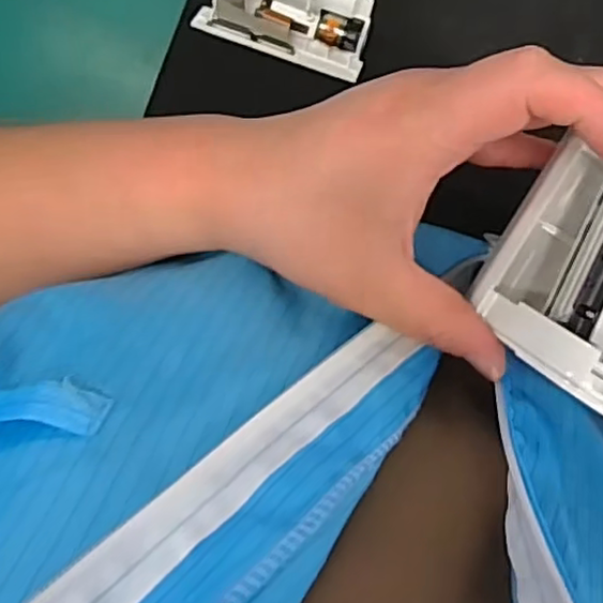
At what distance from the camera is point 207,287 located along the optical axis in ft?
0.798

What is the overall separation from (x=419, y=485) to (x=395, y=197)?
0.275 ft

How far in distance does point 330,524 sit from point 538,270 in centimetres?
12.4

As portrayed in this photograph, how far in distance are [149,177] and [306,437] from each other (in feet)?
0.337

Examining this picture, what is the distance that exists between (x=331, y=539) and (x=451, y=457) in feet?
0.155

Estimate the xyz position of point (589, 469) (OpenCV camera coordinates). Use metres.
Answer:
(0.098, 0.056, 0.235)

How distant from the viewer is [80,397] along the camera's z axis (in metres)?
0.203

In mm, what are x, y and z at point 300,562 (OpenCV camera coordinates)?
(1, 63, 186)

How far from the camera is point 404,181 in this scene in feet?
0.667

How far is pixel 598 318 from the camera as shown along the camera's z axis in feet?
0.744

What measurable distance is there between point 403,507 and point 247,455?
1.79 inches

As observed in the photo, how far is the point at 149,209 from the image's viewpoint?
0.248 m

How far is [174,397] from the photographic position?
21.1 centimetres

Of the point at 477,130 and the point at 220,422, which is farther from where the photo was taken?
the point at 220,422

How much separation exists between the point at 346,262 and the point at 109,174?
0.089 m

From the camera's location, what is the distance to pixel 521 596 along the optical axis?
197 mm

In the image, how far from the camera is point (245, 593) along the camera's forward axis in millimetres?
176

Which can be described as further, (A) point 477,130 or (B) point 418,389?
(B) point 418,389

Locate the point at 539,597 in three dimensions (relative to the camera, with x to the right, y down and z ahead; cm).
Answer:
(6.4, 7.7, 19.2)

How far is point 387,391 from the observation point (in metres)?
0.221
